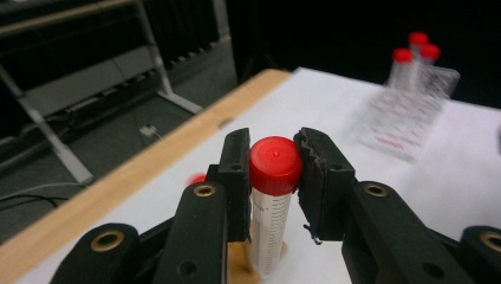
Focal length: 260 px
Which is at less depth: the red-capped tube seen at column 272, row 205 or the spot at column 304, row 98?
The red-capped tube seen at column 272, row 205.

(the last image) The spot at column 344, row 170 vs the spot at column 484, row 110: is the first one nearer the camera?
Yes.

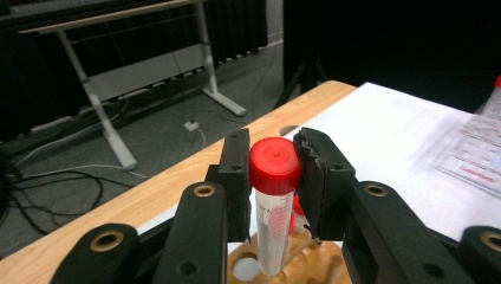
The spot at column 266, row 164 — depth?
85 millimeters.

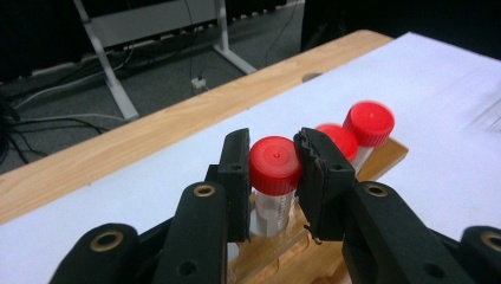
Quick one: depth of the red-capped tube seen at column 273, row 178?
82 millimeters.

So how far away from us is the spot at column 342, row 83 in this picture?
380 millimeters.

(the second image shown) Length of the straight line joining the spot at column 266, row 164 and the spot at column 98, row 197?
1378 millimeters.

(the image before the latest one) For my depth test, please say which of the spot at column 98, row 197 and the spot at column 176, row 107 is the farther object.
The spot at column 176, row 107.

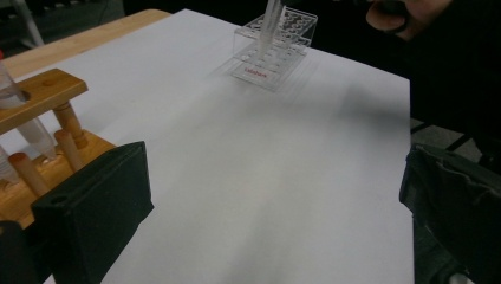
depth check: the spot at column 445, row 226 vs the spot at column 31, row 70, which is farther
The spot at column 31, row 70.

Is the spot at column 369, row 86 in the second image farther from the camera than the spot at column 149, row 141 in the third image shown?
Yes.

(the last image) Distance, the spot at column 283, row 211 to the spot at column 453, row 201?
186 millimeters.

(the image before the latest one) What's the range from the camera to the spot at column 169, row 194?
246 millimeters.

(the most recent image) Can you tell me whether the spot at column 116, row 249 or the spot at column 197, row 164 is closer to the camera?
The spot at column 116, row 249.

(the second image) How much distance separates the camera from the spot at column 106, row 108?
1856 millimeters.

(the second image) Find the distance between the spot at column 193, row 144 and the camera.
1483 millimeters.

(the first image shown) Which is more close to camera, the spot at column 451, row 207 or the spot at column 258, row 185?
The spot at column 258, row 185.

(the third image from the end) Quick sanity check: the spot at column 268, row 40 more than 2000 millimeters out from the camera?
Yes.

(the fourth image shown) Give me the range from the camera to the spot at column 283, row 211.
245 millimeters.

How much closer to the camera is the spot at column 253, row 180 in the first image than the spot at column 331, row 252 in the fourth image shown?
131 millimeters.

